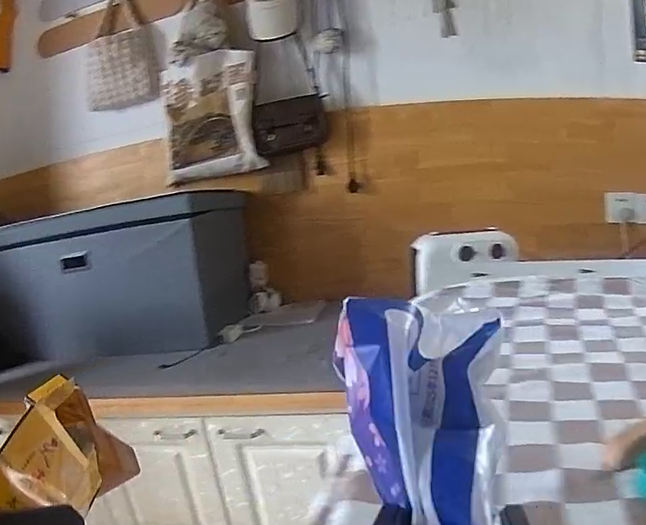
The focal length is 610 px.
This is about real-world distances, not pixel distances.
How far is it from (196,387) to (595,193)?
113.0 centimetres

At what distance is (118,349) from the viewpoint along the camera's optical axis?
153.3 cm

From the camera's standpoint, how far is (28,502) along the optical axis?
0.679ft

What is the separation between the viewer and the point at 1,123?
1950mm

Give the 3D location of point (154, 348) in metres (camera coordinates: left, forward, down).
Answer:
(0.431, 1.506, 0.203)

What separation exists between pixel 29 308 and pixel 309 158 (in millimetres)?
886

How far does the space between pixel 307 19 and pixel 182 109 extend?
0.419 meters

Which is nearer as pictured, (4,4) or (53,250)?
(53,250)

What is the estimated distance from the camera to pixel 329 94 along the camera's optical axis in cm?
165.3

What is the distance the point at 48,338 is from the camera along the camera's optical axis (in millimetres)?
1590

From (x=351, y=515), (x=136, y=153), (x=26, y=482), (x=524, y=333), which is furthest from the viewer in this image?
(x=136, y=153)

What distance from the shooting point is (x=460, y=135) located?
160.0 cm

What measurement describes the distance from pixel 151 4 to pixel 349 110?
2.429 ft

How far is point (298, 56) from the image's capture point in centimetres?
164.9

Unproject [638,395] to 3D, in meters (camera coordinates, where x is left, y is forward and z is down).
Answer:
(-0.266, 0.462, 0.109)

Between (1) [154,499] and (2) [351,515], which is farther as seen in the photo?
(1) [154,499]

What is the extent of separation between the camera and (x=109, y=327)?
1528 millimetres

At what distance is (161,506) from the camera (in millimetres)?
1377

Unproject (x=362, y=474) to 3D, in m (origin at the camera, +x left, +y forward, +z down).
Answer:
(-0.025, 0.402, 0.144)

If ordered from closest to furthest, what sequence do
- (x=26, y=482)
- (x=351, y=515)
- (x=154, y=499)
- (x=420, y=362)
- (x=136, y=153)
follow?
(x=420, y=362) → (x=26, y=482) → (x=351, y=515) → (x=154, y=499) → (x=136, y=153)

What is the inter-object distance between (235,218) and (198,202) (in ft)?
0.726

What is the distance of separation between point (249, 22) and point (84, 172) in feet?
2.345

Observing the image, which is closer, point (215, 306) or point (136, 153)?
point (215, 306)
